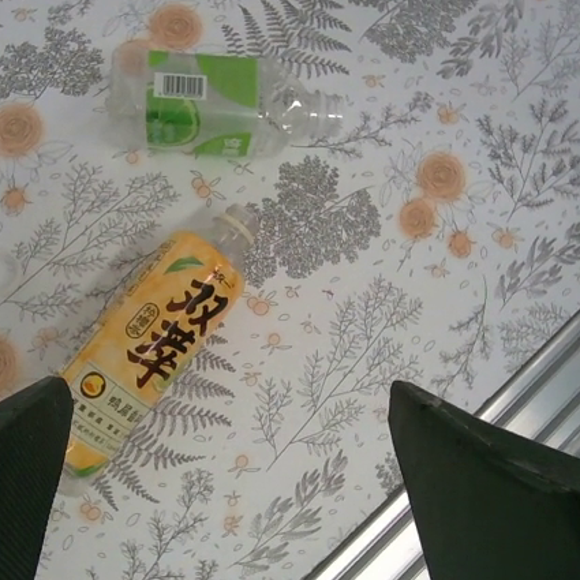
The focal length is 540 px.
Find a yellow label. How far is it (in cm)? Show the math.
Pixel: (180, 296)
Endpoints: (101, 324), (171, 381)
Size in the image = sqrt((171 - 101)^2 + (381 - 324)^2) = 90 px
Real size: about 5.5 cm
Distance from the camera = focal length * real size / size in the image = 540 * 5.5 / 90 = 33.0 cm
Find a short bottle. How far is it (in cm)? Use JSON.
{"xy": [223, 105], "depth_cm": 34.8}
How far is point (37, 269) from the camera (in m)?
0.38
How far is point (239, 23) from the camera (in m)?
0.42
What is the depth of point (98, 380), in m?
0.31
